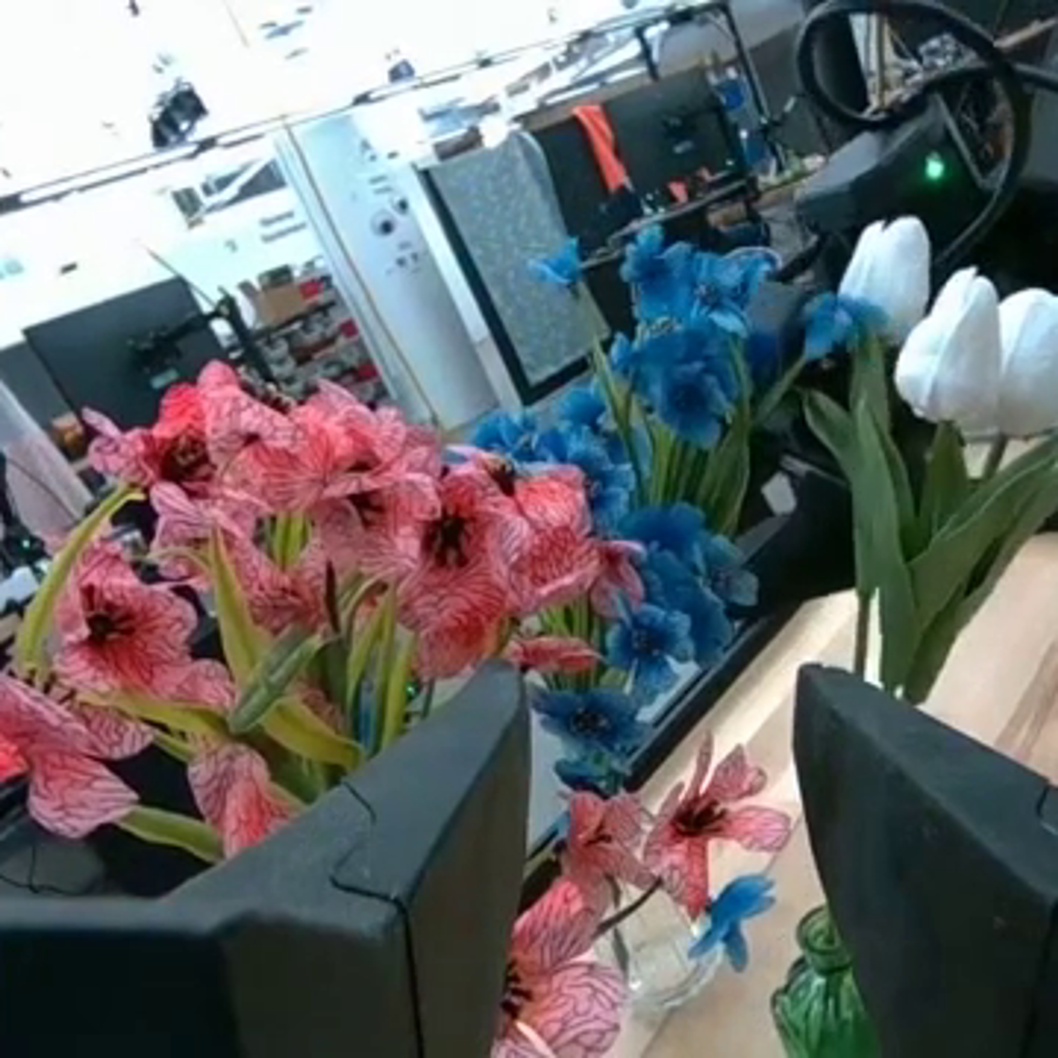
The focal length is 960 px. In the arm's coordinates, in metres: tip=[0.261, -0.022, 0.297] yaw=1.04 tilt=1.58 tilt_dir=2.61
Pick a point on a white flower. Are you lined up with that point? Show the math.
White flower: at (953, 383)
Spot straight below the gripper: below the picture
Error right in the picture ≈ 0.103 m
Error up in the picture ≈ 0.204 m
Picture right, in the arm's axes = (cos(yaw), sin(yaw)) = (cos(1.04), sin(1.04)) = (0.506, 0.862)
Picture up, in the arm's axes = (-sin(yaw), cos(yaw)) = (-0.862, 0.506)
Move = error right · picture right + error up · picture up = 0.103 · (0.506, 0.862) + 0.204 · (-0.862, 0.506) = (-0.124, 0.192) m
New position = tip + move = (0.261, -0.022) + (-0.124, 0.192) = (0.137, 0.170) m
Distance to move = √((-0.124)² + 0.192²) = 0.229 m
Lined up (within 0.02 m)? 0.229 ≥ 0.02, so no
